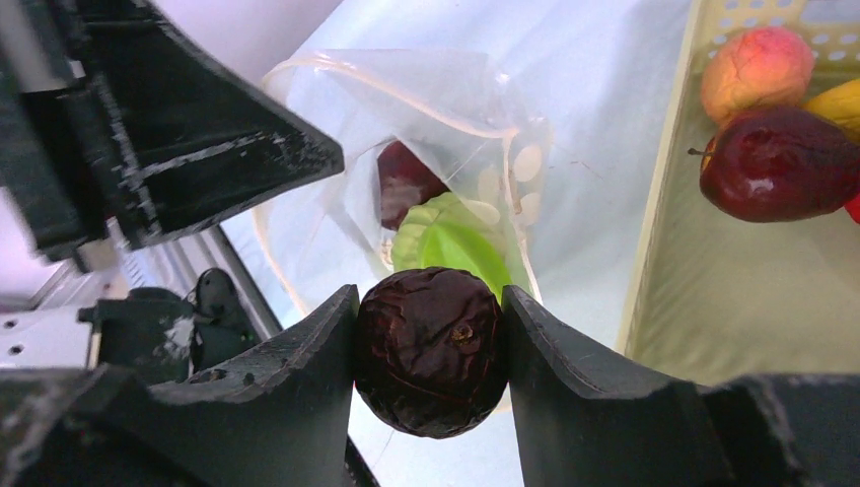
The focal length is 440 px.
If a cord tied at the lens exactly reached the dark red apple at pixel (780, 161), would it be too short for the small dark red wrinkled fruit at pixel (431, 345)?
No

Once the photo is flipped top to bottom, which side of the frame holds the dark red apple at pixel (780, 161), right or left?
Right

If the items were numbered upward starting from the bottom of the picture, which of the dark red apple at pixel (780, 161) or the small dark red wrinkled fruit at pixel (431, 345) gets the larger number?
The dark red apple

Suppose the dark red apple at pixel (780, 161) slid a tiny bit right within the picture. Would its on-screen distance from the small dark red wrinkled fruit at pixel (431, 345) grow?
Yes

